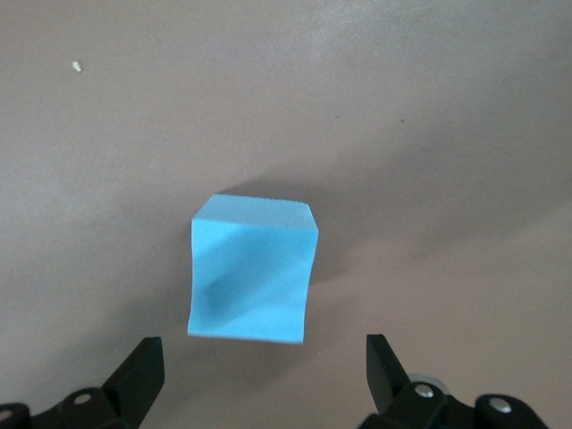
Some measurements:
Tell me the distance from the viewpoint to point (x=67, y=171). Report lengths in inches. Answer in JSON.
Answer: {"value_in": 8.3}
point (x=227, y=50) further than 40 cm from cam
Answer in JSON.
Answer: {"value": false}
